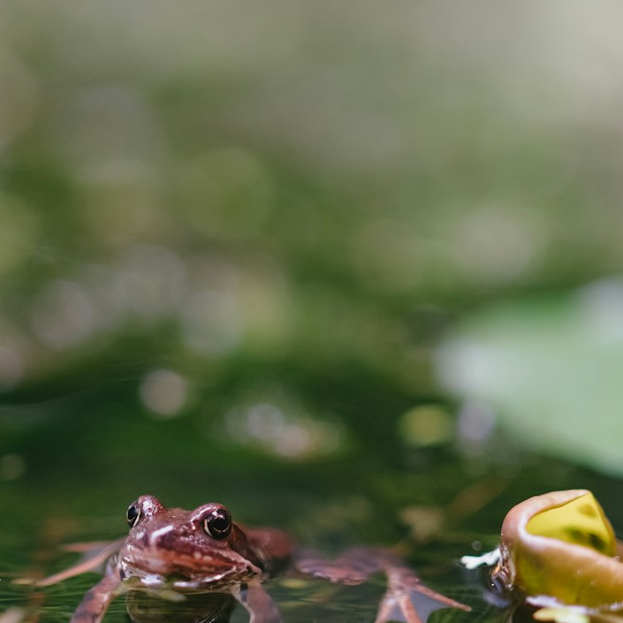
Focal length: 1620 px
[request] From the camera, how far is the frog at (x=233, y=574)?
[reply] The camera is 0.304 metres from the frog at (x=233, y=574).
